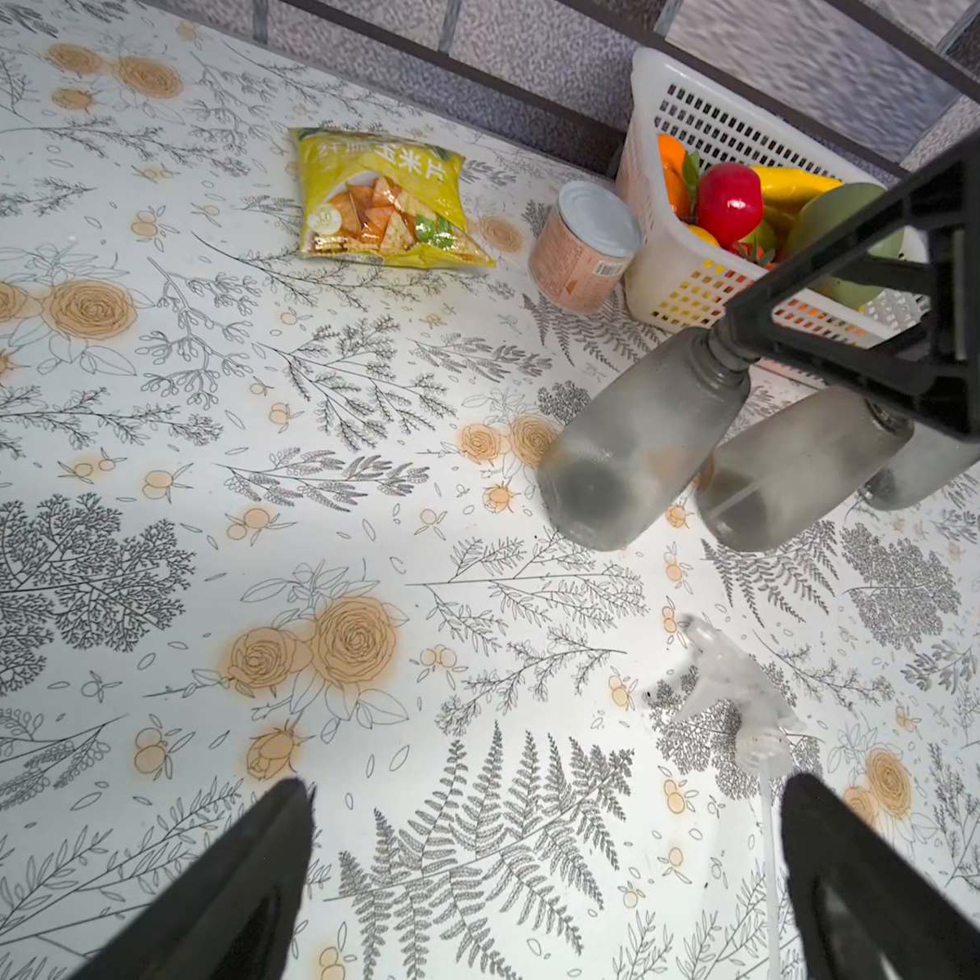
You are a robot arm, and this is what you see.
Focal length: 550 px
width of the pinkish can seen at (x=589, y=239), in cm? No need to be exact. 7 cm
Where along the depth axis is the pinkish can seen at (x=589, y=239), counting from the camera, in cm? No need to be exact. 41 cm
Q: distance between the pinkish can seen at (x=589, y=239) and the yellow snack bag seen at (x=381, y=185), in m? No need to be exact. 0.15 m
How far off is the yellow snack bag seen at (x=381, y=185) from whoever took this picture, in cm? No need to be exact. 36 cm
